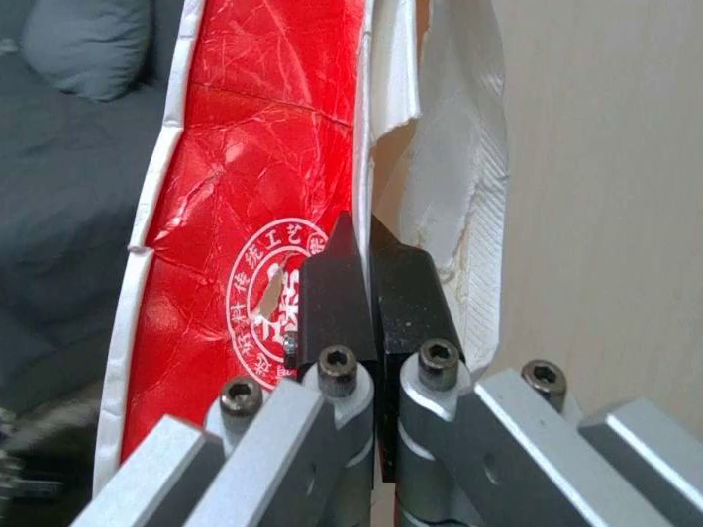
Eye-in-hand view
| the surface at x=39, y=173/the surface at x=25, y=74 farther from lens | the surface at x=25, y=74 |
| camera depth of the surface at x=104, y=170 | 93.0 cm |
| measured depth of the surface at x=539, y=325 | 83.0 cm |
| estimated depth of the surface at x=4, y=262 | 71.0 cm |
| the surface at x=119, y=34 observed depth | 121.1 cm |
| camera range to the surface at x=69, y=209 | 81.0 cm |
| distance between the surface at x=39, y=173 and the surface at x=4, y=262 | 23.7 cm |
